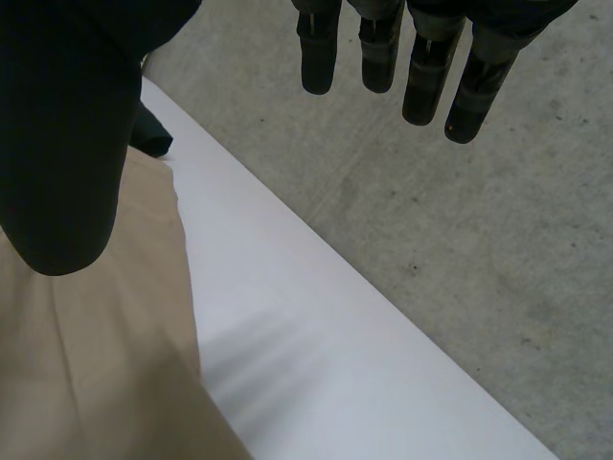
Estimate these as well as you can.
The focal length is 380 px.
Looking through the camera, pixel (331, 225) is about 72.5 centimetres away.
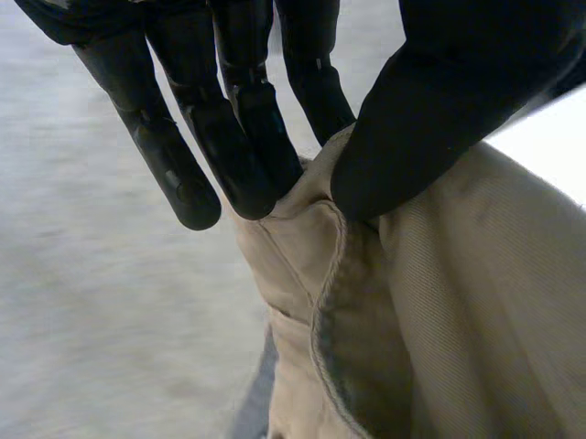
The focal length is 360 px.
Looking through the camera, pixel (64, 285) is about 54.8 centimetres away.
